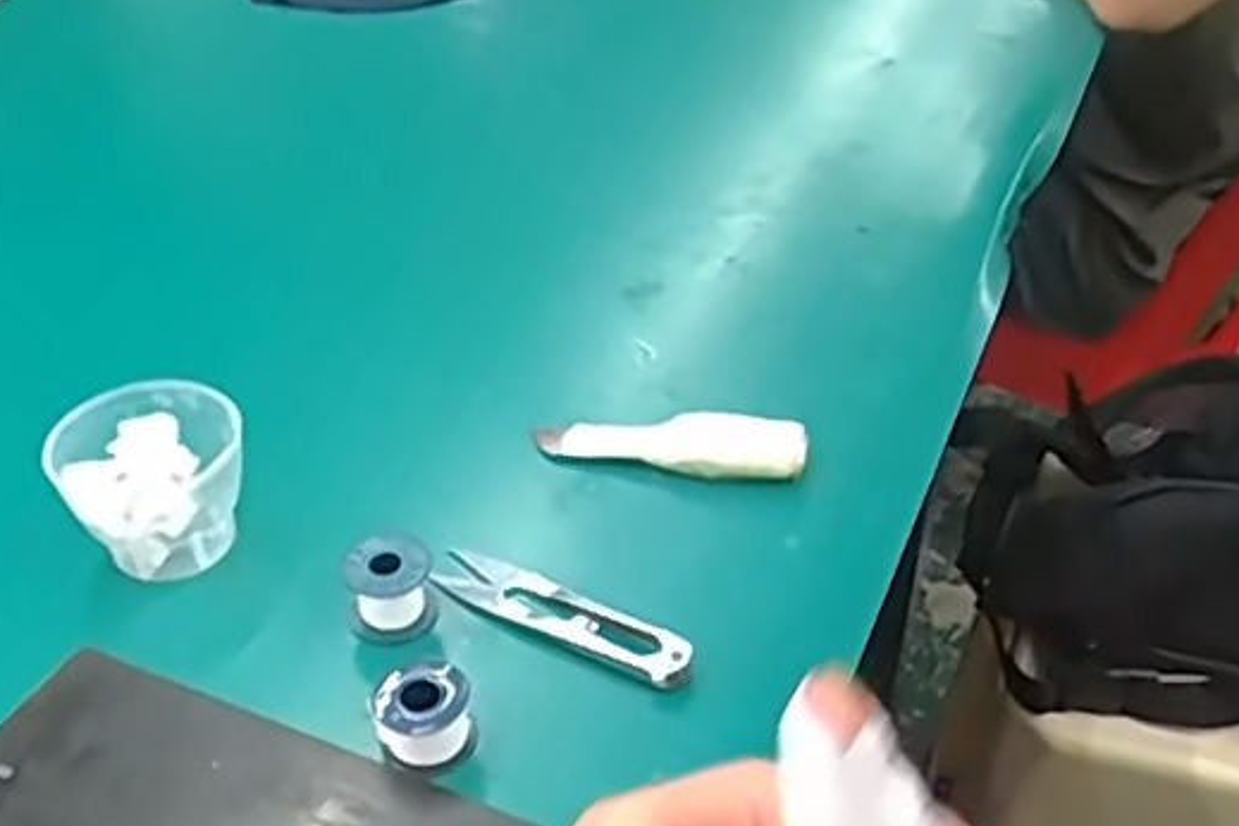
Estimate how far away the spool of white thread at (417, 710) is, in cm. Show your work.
Opposite edges: (423, 662), (423, 772)
True span parallel to the image plane ~ 3.3 cm
Span in the image = 772 - 662 = 110 px
Focal length ~ 1340 px
Distance from the camera = focal length * true span / span in the image = 1340 * 3.3 / 110 = 40.2 cm
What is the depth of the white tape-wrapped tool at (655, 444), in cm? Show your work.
Opposite edges: (535, 439), (807, 448)
True span parallel to the image plane ~ 10.7 cm
Span in the image = sqrt((807 - 535)**2 + (448 - 439)**2) = 272 px
Distance from the camera = focal length * true span / span in the image = 1340 * 10.7 / 272 = 52.7 cm
